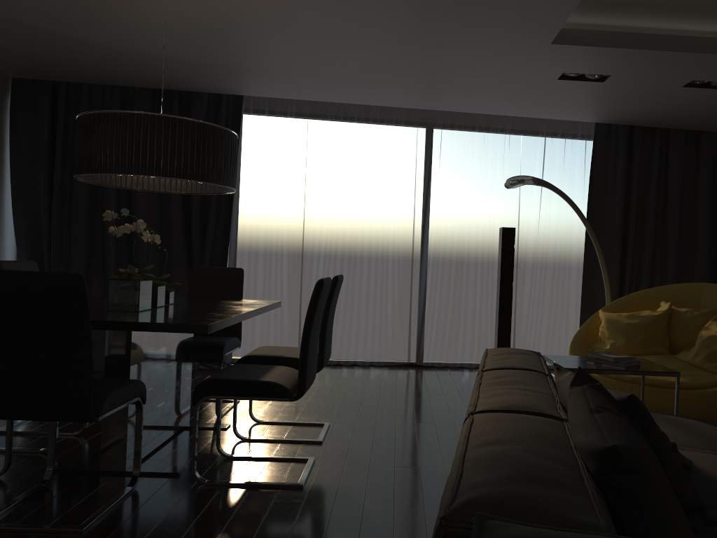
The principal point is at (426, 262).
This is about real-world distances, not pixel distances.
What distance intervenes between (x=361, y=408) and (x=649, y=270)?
341cm

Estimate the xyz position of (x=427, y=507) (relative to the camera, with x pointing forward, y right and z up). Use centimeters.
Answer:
(267, 0, -106)

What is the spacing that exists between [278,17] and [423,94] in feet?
5.81

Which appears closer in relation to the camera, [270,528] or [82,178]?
[270,528]

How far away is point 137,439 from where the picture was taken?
2773 mm

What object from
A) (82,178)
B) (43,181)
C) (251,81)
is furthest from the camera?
(43,181)

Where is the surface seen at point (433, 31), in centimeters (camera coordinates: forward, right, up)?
(383, 4, 144)

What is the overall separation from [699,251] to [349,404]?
396 centimetres

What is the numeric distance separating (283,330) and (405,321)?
47.3 inches

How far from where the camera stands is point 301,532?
2.37m

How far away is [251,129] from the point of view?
6.03 metres

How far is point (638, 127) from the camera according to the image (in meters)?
6.16

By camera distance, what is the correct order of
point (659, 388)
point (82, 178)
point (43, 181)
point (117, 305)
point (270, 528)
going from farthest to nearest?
point (43, 181) → point (659, 388) → point (82, 178) → point (117, 305) → point (270, 528)

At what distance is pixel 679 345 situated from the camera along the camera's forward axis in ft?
14.9

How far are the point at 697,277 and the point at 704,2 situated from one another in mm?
3315

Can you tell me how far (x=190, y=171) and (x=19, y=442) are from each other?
5.77 feet

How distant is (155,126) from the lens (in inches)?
117

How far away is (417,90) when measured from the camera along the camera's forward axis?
16.9 ft

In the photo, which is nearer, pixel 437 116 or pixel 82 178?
pixel 82 178

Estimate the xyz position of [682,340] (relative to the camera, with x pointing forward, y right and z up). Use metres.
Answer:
(4.51, 1.87, -0.57)

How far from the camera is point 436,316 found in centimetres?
631

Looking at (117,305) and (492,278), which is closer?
(117,305)

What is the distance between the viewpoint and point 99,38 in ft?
13.9
